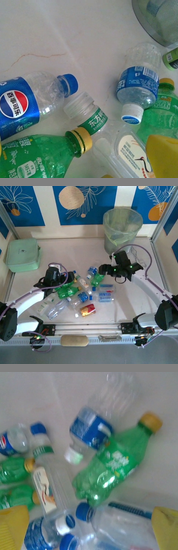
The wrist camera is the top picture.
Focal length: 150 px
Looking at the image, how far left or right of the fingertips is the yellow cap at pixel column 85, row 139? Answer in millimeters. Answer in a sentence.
The arm's lateral step to align the jaws with the yellow cap at pixel column 85, row 139 is 16 millimeters right.
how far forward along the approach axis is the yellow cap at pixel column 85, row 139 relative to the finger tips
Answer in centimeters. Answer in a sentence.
Counting only the direction the gripper points, the yellow cap at pixel column 85, row 139 is ahead of the jaw tips by 5.8 centimeters.
